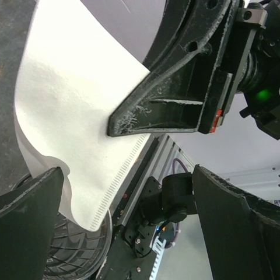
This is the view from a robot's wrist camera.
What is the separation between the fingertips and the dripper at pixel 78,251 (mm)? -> 143 mm
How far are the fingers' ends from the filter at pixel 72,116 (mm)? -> 48 mm
